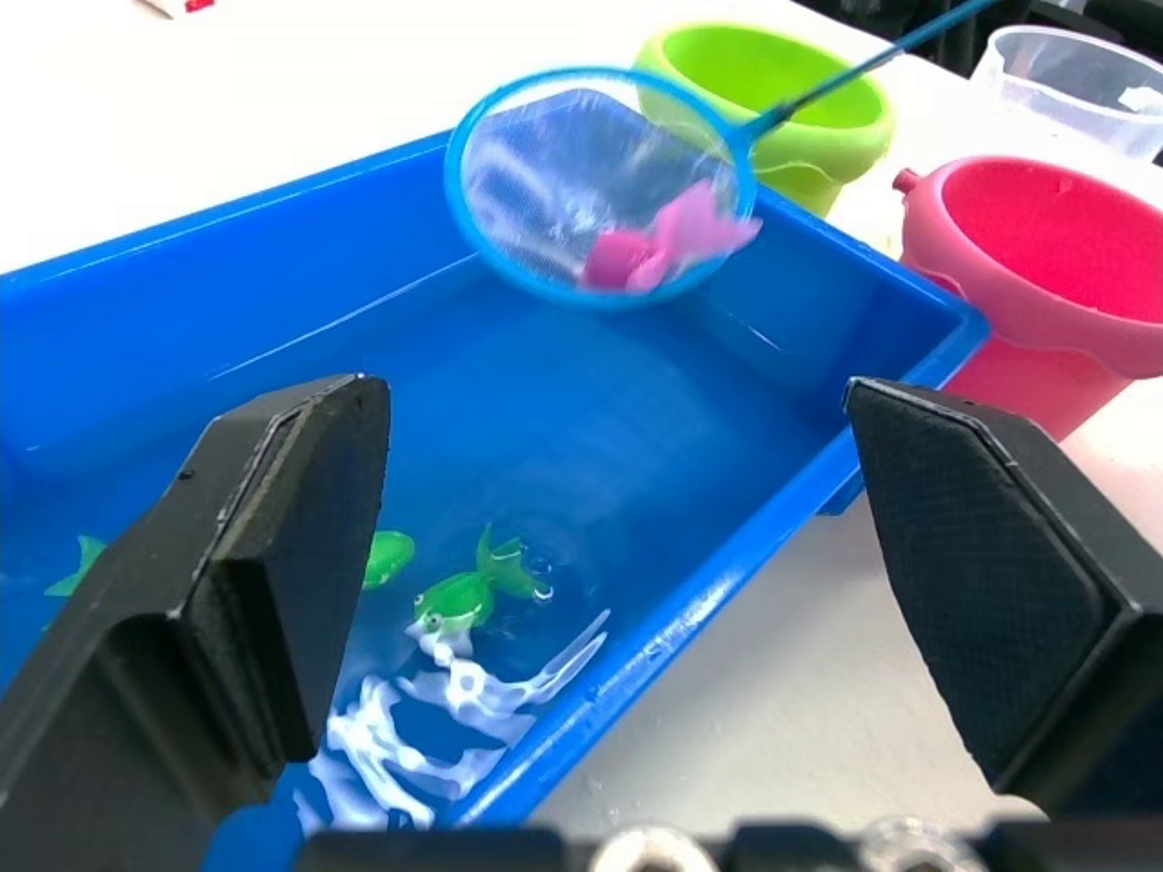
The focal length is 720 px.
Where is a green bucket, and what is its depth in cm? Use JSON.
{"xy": [740, 68], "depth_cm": 38.2}
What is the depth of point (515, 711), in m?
0.19
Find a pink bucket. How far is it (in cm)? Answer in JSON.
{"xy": [1056, 253], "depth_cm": 30.3}
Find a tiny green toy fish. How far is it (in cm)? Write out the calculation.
Pixel: (458, 604)
Endpoints: (416, 605), (521, 558)
Apparent span = √((521 - 416)² + (605 - 558)²) = 115 px
Actual span ≈ 3.4 cm
Depth = focal length · actual span / apparent span = 720 · 3.4 / 115 = 21.3 cm
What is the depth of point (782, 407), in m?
0.29
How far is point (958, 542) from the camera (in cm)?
7.3
